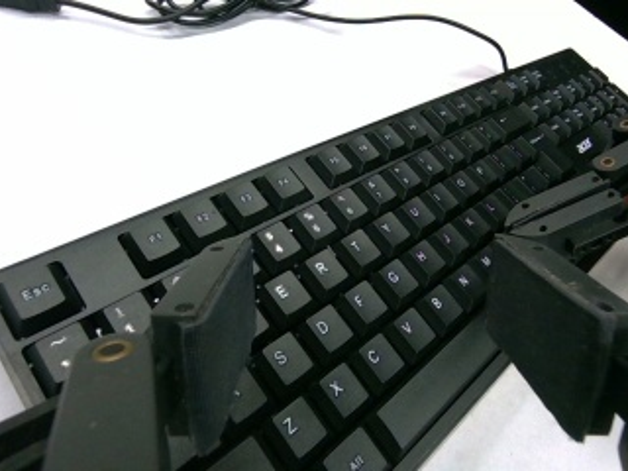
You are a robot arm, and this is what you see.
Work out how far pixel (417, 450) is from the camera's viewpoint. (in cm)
14.0 centimeters

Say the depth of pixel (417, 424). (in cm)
14.1 centimeters

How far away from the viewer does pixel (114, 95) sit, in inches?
8.1 inches

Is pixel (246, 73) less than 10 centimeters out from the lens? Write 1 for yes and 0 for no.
0

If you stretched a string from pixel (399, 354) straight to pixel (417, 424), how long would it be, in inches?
1.0 inches

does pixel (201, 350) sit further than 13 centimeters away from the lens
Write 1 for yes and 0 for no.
0

